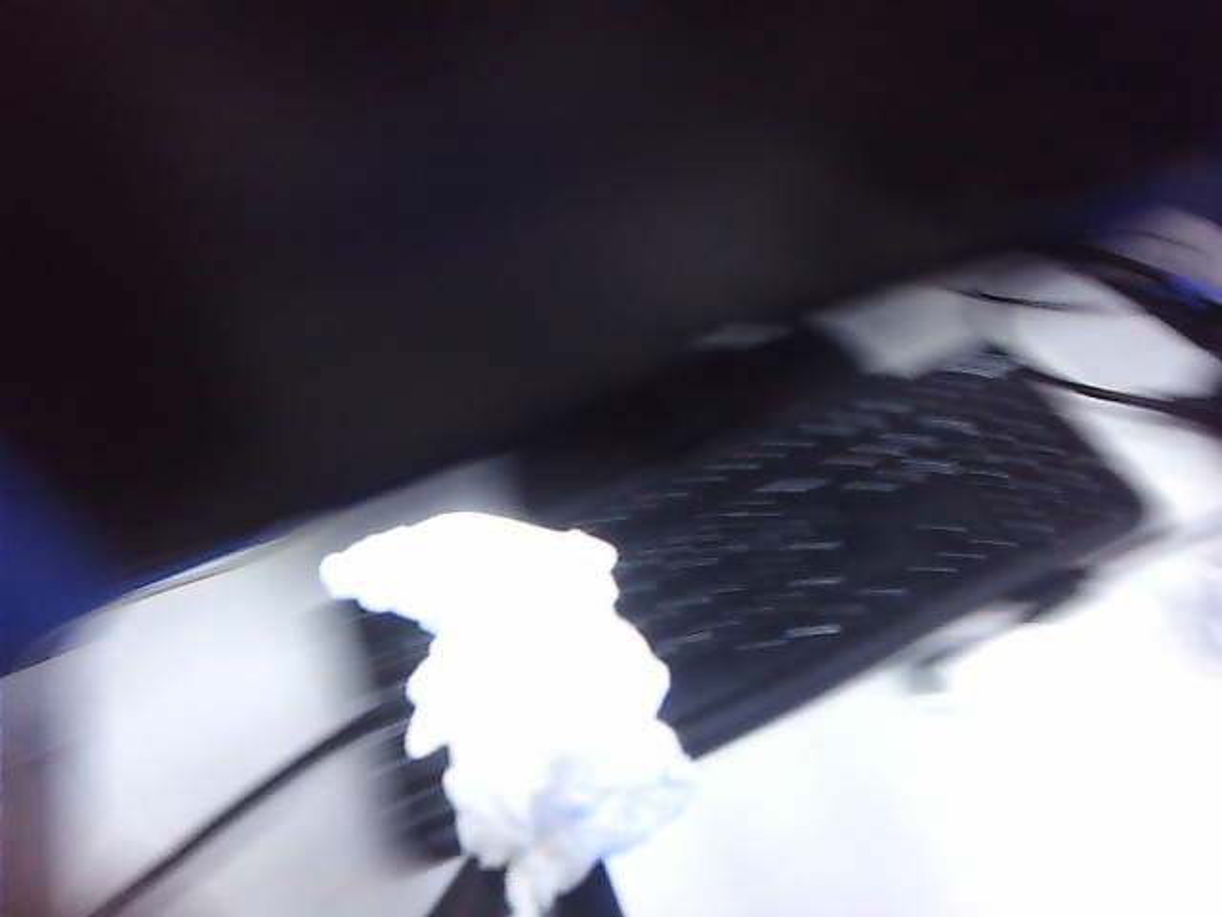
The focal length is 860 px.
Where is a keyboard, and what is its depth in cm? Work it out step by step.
Position in the image: (808, 543)
Opposite edges: (783, 407), (905, 645)
Apparent span = √((905 − 783)² + (645 − 407)²) = 267 px
Actual span ≈ 15.7 cm
Depth = focal length × actual span / apparent span = 860 × 15.7 / 267 = 50.6 cm
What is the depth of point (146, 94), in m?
0.260
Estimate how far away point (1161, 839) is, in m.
0.384
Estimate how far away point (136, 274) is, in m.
0.296
